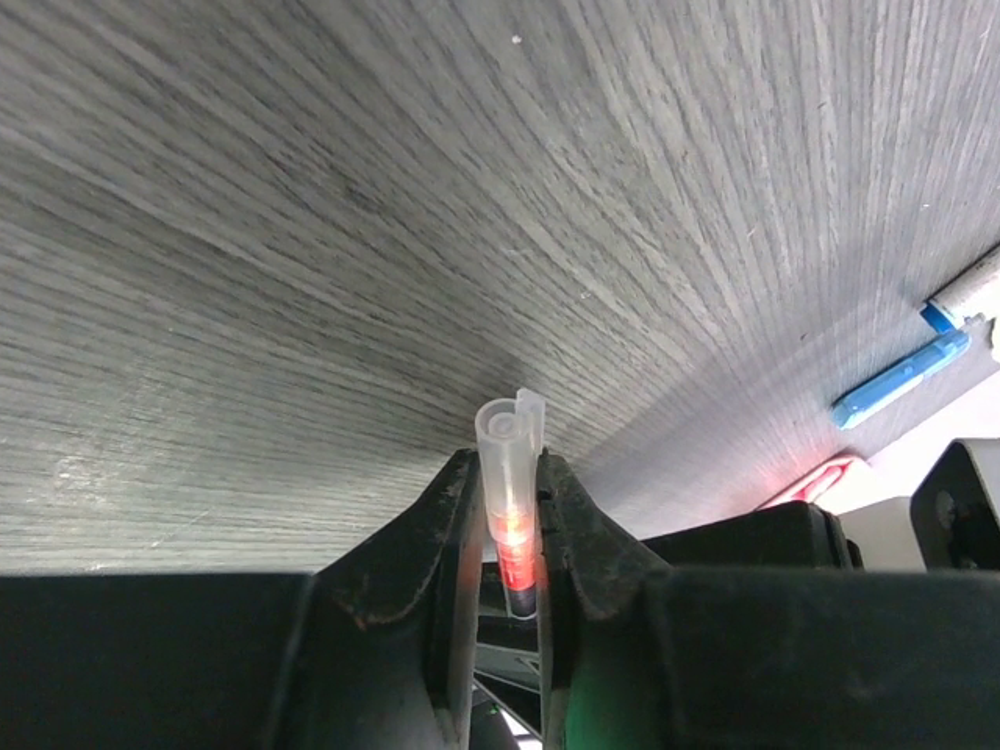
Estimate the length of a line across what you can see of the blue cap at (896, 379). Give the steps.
Physical size ≈ 8.7 cm
Edges: (833, 421), (967, 334)
Apparent size = √((967 − 833)² + (421 − 334)²) = 160 px
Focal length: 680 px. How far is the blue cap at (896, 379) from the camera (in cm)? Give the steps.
Distance from the camera = focal length × physical size ÷ apparent size = 680 × 8.7 ÷ 160 = 37.0 cm
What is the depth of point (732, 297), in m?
0.164
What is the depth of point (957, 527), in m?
0.172
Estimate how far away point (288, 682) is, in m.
0.035
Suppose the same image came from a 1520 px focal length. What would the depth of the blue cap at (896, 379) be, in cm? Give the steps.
Distance from the camera = focal length × physical size ÷ apparent size = 1520 × 8.7 ÷ 160 = 82.6 cm
